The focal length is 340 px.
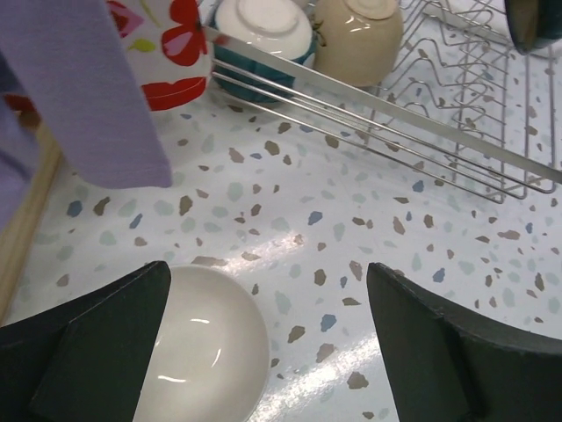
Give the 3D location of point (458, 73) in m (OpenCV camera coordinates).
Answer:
(0.243, -0.198, 0.478)

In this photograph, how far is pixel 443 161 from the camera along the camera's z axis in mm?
416

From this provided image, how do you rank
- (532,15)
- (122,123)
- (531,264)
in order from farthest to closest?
1. (531,264)
2. (532,15)
3. (122,123)

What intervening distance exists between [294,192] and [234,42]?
150 mm

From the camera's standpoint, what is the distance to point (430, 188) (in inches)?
15.65

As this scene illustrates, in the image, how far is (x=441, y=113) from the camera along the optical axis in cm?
44.3

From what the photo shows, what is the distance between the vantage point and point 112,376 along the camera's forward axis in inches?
3.88

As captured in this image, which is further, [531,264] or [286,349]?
[531,264]

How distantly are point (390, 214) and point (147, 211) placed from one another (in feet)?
0.815

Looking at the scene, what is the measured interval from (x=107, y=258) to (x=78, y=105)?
186 mm

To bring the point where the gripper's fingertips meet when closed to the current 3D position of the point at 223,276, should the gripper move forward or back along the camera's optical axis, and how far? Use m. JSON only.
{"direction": "forward", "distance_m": 0.102}

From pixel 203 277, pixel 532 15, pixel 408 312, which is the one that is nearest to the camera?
pixel 408 312

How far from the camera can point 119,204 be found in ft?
1.030

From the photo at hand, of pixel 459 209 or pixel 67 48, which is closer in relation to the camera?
pixel 67 48

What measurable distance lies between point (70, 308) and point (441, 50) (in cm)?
54.9

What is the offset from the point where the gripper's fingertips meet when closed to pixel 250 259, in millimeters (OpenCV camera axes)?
(-26, 19, 174)

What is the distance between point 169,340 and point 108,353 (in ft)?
0.671

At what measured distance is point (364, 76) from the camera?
37.6cm

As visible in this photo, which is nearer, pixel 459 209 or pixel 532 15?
pixel 532 15

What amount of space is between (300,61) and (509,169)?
1.012ft

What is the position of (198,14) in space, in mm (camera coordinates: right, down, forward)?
(-58, -132, 225)

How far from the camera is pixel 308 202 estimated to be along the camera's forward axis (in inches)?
14.04

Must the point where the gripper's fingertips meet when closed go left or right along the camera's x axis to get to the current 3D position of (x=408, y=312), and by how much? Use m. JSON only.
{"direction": "right", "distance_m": 0.044}

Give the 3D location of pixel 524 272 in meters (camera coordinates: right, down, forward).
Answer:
(0.272, 0.066, 0.386)

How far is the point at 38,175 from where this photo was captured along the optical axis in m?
0.277

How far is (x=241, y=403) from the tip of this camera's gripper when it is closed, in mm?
138

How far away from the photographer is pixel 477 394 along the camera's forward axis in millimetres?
66
